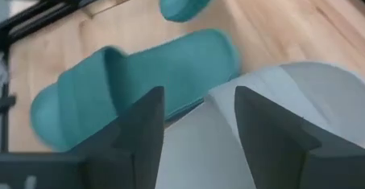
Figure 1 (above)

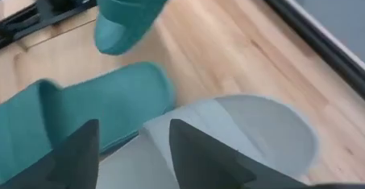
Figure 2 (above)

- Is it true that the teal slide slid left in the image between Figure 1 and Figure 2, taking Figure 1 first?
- Yes.
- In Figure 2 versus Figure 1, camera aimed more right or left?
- Right.
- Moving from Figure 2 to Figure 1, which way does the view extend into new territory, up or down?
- Down.
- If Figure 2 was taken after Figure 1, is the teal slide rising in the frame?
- No.
